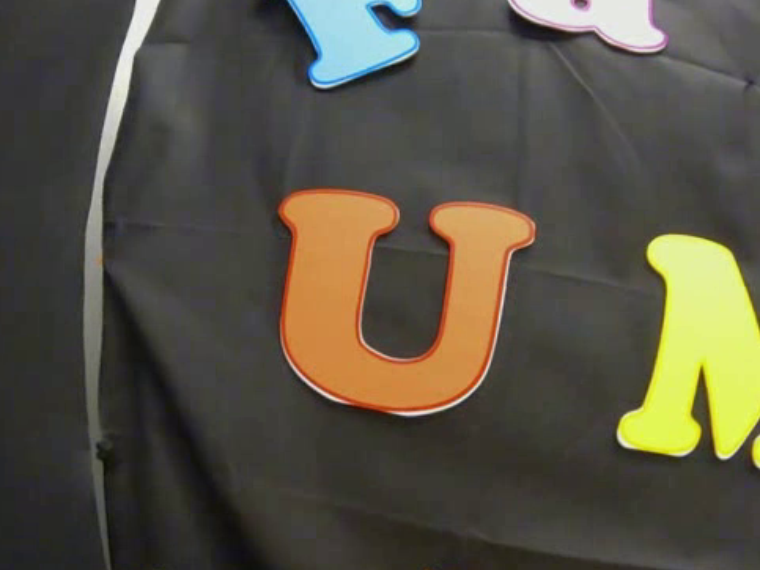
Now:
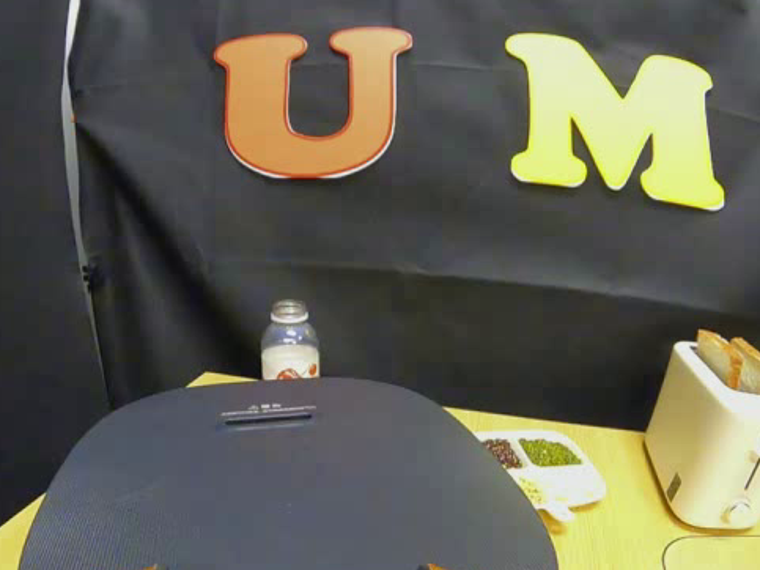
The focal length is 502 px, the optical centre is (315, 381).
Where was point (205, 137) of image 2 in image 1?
[255, 325]
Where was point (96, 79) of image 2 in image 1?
[133, 210]
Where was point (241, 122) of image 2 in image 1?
[302, 316]
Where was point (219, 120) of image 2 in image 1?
[275, 306]
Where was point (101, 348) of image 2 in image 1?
[109, 538]
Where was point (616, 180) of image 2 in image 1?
[727, 447]
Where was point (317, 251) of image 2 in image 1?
[367, 493]
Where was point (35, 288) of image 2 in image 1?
[38, 461]
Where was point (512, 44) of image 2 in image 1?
[654, 251]
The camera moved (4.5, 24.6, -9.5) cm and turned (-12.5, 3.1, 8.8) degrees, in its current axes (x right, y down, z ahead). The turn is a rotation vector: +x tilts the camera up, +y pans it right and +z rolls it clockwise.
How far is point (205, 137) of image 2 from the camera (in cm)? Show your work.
In image 1: (255, 325)
Lens distortion: too large to triangulate
Depth ~ 73.0 cm
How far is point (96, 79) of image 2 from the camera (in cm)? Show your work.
In image 1: (133, 210)
Lens distortion: too large to triangulate
Depth ~ 70.6 cm
